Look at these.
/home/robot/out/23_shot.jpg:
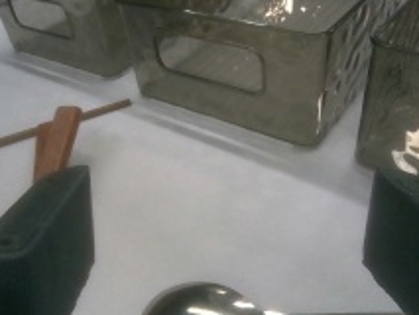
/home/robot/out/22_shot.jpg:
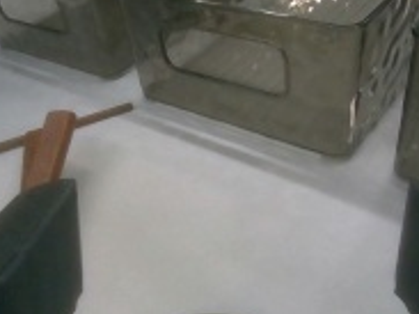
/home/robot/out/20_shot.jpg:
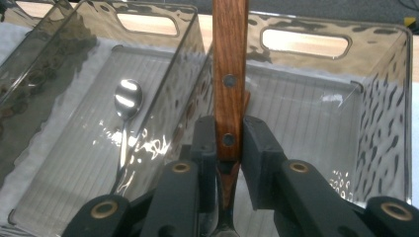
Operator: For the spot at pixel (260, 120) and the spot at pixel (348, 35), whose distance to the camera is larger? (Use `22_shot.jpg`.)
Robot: spot at pixel (260, 120)
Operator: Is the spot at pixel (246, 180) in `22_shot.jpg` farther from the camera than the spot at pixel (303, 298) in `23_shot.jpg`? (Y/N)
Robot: Y.
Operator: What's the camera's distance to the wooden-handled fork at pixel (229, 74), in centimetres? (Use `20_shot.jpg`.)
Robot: 8.1
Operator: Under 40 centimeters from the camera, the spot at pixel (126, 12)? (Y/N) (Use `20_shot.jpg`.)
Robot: Y.
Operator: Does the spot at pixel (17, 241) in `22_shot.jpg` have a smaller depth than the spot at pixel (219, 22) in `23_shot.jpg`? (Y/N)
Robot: Y.
